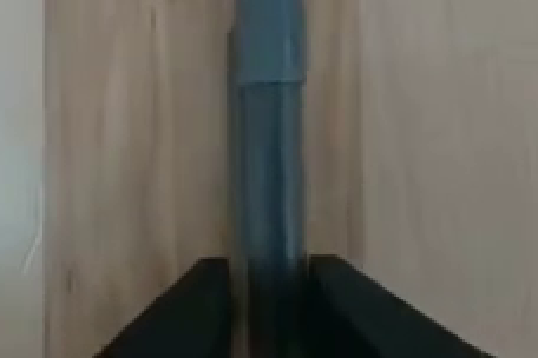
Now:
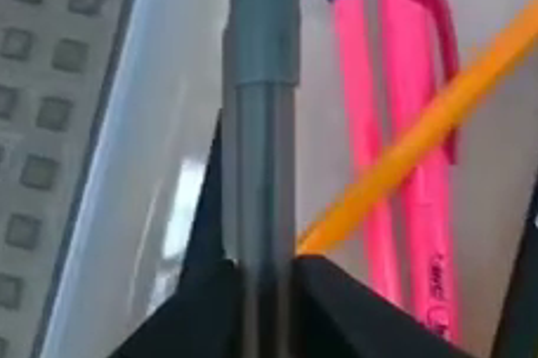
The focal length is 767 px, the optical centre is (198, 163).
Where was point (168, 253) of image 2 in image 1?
out of view
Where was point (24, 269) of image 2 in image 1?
out of view
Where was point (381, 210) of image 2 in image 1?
out of view
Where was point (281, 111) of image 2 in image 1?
moved
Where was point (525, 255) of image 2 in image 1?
out of view
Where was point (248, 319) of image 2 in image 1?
on the gripper
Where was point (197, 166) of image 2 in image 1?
out of view
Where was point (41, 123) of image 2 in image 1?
out of view
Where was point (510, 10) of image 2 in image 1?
out of view
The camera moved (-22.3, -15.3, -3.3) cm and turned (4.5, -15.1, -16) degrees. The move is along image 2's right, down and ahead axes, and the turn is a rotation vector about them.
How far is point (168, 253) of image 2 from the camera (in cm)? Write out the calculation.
In image 1: out of view, so can't triangulate
Depth: about 20.2 cm
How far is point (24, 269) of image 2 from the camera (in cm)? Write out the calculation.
In image 1: out of view, so can't triangulate
Depth: about 21.2 cm
